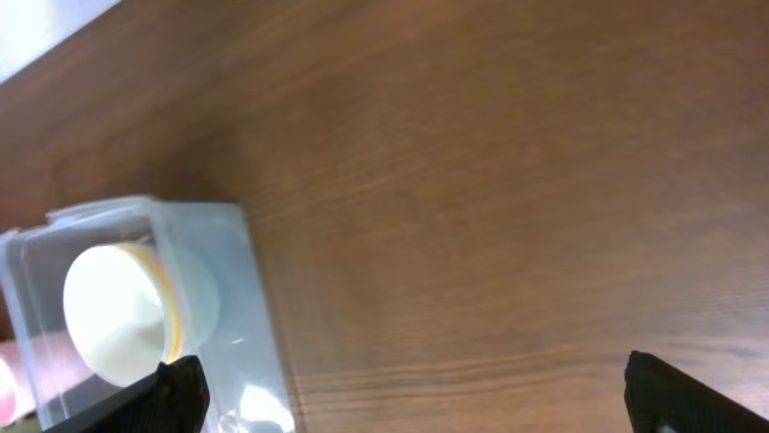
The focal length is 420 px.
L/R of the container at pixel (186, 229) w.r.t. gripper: Left.
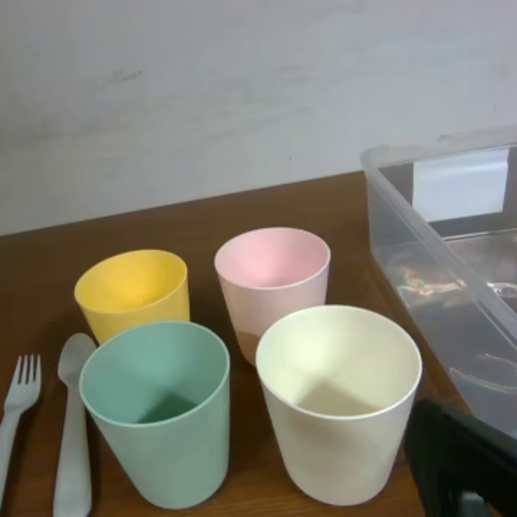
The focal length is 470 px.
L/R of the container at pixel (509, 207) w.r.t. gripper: Right.
